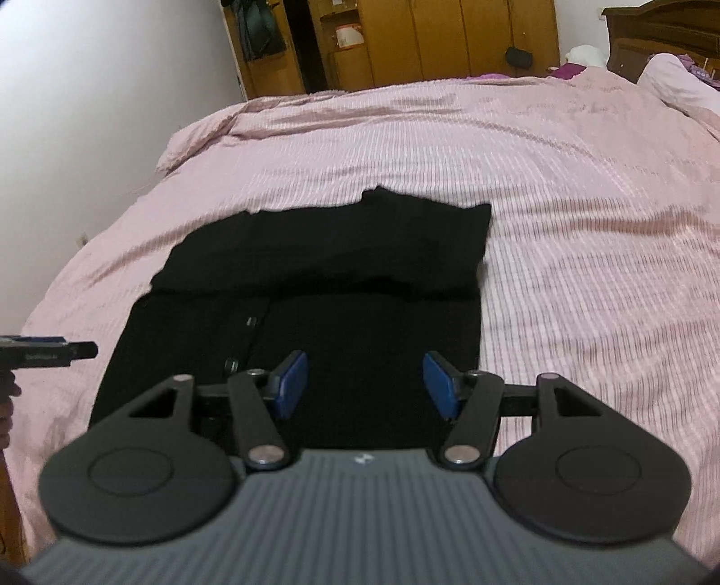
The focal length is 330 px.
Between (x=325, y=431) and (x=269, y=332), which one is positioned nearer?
(x=325, y=431)

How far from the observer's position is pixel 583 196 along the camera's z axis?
387mm

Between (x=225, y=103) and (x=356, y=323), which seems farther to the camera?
(x=225, y=103)

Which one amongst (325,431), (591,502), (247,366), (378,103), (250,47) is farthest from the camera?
(250,47)

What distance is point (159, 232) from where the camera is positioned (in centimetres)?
55.9

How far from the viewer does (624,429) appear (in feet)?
0.170

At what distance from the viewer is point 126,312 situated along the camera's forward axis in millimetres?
408

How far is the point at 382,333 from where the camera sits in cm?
30.4

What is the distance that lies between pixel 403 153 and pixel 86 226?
76.58 inches

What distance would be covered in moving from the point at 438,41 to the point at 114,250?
2760mm

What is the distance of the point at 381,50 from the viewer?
2.349m

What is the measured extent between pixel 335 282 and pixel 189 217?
0.443 metres

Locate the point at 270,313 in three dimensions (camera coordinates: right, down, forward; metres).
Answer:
(-0.103, 0.037, 0.351)

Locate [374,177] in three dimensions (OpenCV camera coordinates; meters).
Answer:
(0.013, -0.171, 0.550)

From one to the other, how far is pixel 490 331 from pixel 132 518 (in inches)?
11.59

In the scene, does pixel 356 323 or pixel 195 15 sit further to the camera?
pixel 195 15

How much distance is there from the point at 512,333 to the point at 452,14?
9.474 feet

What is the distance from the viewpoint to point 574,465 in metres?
0.046

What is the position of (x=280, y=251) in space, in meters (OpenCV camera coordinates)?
(-0.113, -0.036, 0.428)

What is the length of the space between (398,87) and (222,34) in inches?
117.96

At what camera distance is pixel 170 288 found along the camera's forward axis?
410 mm

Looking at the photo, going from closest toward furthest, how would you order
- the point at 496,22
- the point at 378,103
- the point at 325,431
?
the point at 325,431, the point at 378,103, the point at 496,22

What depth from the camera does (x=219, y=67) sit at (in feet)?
8.831
